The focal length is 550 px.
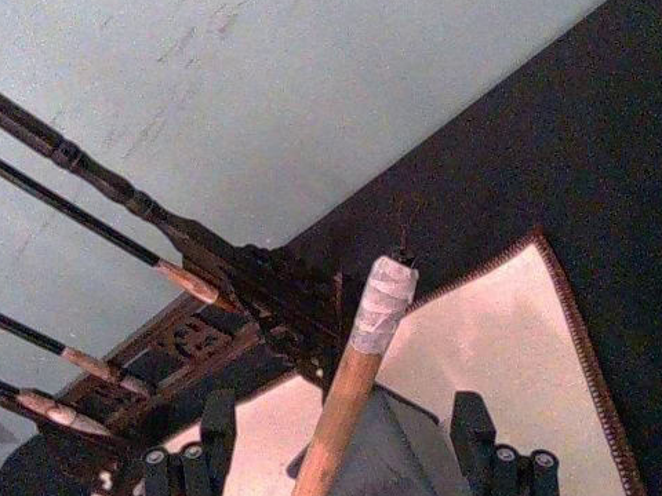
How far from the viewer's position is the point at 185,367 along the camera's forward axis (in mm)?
374

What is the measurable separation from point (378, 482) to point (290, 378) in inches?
6.64

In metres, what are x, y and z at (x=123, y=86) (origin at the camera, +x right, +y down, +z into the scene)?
(-0.155, -0.121, 0.399)

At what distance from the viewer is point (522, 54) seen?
0.371m

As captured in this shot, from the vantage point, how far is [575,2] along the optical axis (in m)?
0.347

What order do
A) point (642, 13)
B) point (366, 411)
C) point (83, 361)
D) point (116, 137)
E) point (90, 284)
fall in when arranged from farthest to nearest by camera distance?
1. point (90, 284)
2. point (116, 137)
3. point (83, 361)
4. point (642, 13)
5. point (366, 411)

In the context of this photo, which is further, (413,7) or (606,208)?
(413,7)

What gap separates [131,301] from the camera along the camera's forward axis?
0.581 metres

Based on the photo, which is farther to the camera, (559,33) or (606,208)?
(559,33)

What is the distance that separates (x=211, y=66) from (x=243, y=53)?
26 mm

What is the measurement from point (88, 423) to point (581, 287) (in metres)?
0.359

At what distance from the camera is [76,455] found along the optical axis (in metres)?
0.426

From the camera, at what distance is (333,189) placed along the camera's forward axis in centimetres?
46.0

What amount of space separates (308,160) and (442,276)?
168 mm

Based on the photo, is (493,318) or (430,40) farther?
(430,40)

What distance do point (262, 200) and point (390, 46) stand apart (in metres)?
0.173

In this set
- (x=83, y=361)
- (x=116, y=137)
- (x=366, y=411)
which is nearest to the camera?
(x=366, y=411)

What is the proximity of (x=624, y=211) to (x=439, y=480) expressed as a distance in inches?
5.90

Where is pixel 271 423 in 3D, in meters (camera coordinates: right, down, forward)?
(-0.041, 0.119, 0.369)

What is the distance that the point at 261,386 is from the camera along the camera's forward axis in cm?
39.8

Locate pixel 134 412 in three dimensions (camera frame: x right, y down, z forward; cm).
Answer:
(-14.9, 12.5, 40.9)

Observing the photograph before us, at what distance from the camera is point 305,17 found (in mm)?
359

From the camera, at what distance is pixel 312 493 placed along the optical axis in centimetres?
20.5
